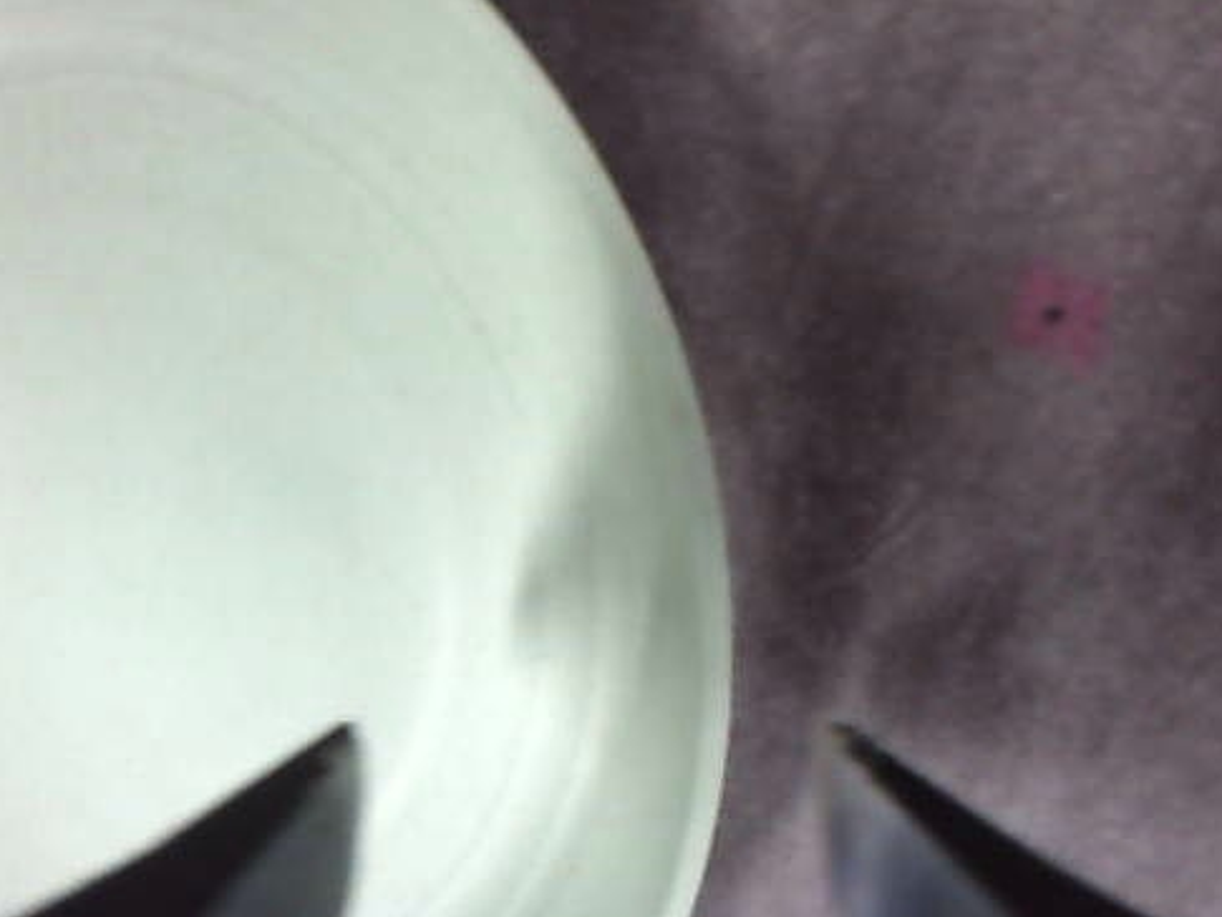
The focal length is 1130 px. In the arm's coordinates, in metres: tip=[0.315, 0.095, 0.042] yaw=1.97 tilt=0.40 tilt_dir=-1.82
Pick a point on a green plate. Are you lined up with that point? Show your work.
Green plate: at (162, 437)
Going straight down, the gripper lands at: (691, 724)
Offset right in the picture ≈ -0.081 m
Offset up in the picture ≈ 0.036 m
Picture right, in the arm's axes = (cos(yaw), sin(yaw)) = (cos(1.97), sin(1.97)) = (-0.389, 0.921)
Picture up, in the arm's axes = (-sin(yaw), cos(yaw)) = (-0.921, -0.389)
Move = offset right × picture right + offset up × picture up = -0.081 × (-0.389, 0.921) + 0.036 × (-0.921, -0.389) = (-0.002, -0.089) m
Target = tip + move = (0.315, 0.095) + (-0.002, -0.089) = (0.313, 0.006) m
Length of the move = √((-0.002)² + (-0.089)²) = 0.089 m
Lined up (within 0.02 m)? 0.089 ≥ 0.02, so no
